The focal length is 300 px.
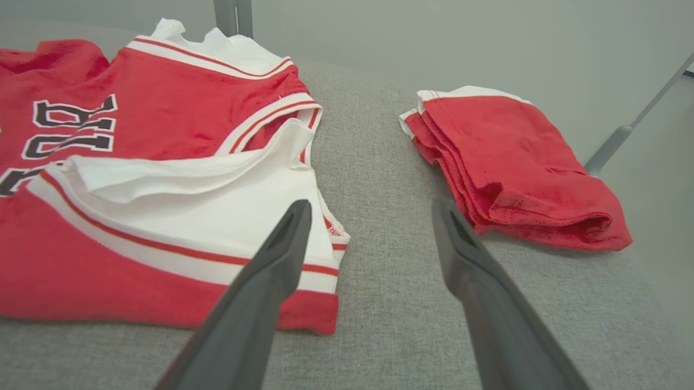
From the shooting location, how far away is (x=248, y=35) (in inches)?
23.70

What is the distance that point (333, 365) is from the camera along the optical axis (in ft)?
0.490

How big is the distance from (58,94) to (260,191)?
18.1 cm

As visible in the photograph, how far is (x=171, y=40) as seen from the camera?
0.965ft

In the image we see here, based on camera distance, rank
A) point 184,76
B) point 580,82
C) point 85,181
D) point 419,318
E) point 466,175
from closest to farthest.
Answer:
point 85,181
point 419,318
point 466,175
point 184,76
point 580,82

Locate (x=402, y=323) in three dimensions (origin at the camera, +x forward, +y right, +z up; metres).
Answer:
(0.167, 0.031, -0.071)

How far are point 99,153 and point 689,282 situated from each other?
73.77 inches

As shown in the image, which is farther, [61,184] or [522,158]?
[522,158]

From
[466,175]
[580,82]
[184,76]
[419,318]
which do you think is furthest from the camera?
[580,82]

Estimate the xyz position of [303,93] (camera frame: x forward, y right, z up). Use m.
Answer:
(0.255, -0.037, 0.086)

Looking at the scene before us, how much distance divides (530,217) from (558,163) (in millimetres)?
101

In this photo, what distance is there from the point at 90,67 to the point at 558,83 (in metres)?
0.836

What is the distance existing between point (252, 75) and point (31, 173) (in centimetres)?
17.3

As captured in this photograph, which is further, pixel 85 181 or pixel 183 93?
pixel 183 93

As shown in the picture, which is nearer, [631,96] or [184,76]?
[184,76]

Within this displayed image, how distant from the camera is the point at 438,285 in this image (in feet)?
0.607

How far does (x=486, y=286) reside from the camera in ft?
0.243

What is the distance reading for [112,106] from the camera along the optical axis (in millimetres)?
208

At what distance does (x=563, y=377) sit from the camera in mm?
54

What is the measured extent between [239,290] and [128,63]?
0.271m

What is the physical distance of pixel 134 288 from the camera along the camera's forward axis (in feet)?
0.466

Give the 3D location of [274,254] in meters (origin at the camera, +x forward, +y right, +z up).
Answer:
(0.084, -0.020, -0.016)

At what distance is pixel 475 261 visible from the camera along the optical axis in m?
0.081
